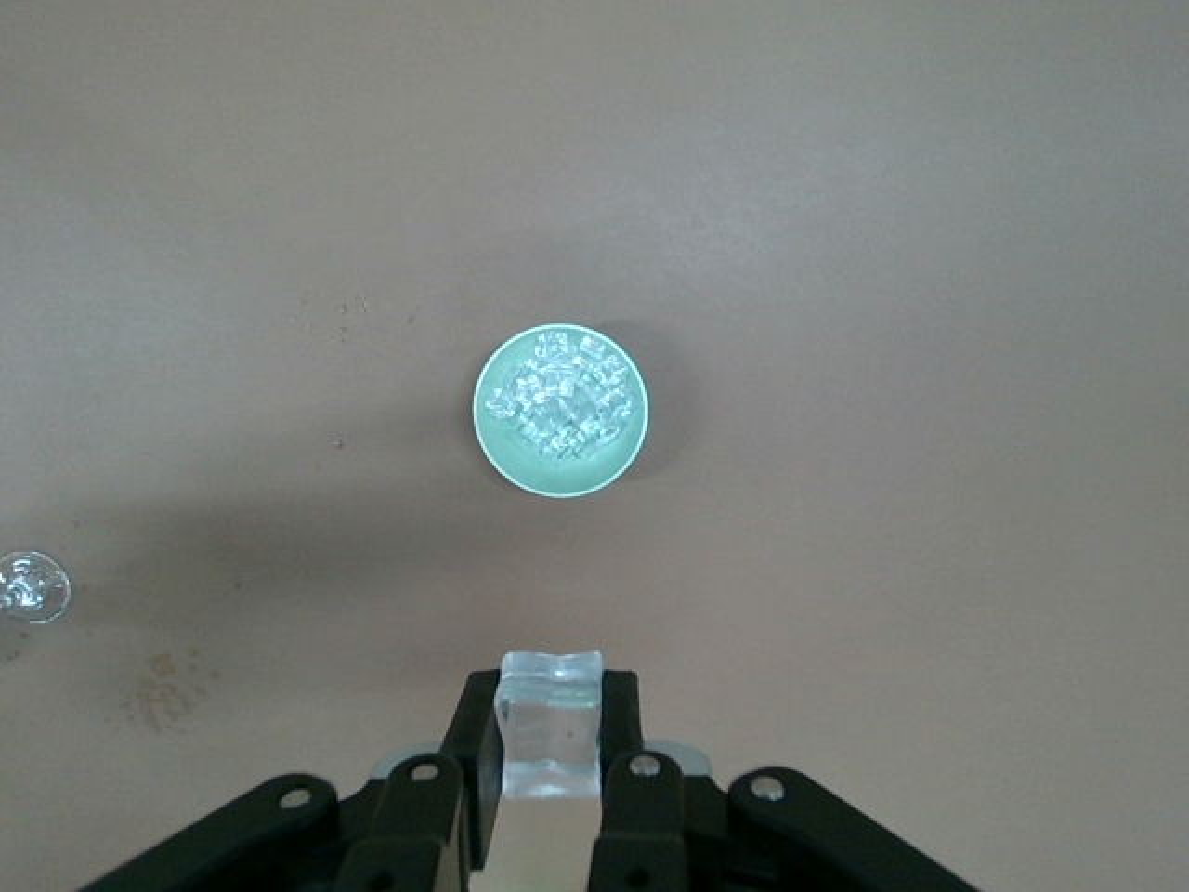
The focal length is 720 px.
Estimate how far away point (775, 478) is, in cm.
60.7
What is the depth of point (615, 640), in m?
0.642
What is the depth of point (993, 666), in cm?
63.6
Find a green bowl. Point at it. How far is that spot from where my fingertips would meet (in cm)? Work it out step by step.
Where the fingertips would meet: pixel (551, 710), depth ≈ 16.4 cm
Green bowl: pixel (561, 415), depth ≈ 57.4 cm
Ahead = object depth − fingertip depth = 57.4 − 16.4 = 41.0 cm
Right of the fingertips ≈ -1.9 cm
Down from the fingertips ≈ -8.7 cm
Total distance = √(ahead² + right² + down²) = √(41.0² + (-1.9)² + (-8.7)²) = 42.0 cm
